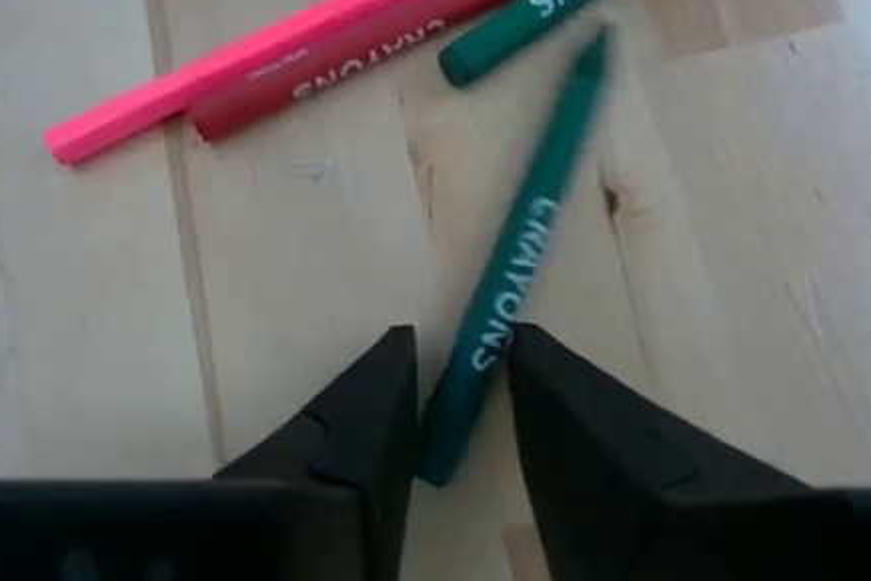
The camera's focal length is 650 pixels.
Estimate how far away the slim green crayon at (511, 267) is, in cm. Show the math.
Physical span ≈ 7.9 cm
Edges: (423, 480), (608, 38)
Span in the image = √((608 − 423)² + (480 − 38)²) = 479 px
Distance from the camera = focal length × physical span ÷ span in the image = 650 × 7.9 ÷ 479 = 10.7 cm
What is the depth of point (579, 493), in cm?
7.5
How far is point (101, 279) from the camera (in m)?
0.108
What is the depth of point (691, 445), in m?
0.066
